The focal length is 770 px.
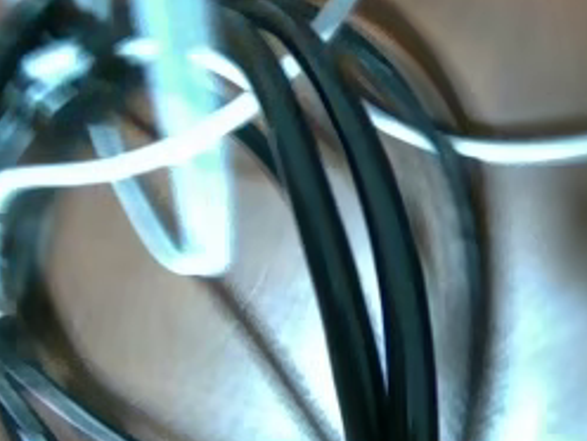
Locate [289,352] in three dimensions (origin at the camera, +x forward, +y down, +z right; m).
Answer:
(0.156, 0.027, 0.000)

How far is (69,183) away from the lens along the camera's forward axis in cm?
16.8

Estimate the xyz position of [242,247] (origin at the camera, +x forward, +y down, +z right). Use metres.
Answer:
(0.156, 0.006, -0.010)

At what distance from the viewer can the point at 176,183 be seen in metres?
0.160

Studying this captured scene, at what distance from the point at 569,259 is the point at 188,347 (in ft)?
0.269

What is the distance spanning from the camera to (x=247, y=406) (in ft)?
0.535

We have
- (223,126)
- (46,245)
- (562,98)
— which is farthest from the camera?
(46,245)

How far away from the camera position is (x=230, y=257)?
0.517ft

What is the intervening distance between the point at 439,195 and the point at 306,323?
0.038 meters

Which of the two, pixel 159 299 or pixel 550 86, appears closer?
pixel 550 86

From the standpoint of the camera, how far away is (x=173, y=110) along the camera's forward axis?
0.156m

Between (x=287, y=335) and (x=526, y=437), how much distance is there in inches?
1.99

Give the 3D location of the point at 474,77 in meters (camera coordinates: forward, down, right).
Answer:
(0.129, -0.024, 0.031)

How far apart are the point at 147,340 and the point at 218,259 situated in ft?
0.089

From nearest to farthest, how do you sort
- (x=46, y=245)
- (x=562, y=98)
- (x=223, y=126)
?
(x=562, y=98) < (x=223, y=126) < (x=46, y=245)

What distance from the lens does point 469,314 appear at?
13.8cm

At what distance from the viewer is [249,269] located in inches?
6.15

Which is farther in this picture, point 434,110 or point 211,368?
point 211,368

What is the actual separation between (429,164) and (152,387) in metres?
0.081

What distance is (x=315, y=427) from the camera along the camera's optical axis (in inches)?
6.17

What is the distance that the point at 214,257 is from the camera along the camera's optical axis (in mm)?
159

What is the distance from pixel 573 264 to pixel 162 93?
0.085m

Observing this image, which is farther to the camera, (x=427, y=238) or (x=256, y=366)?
(x=256, y=366)
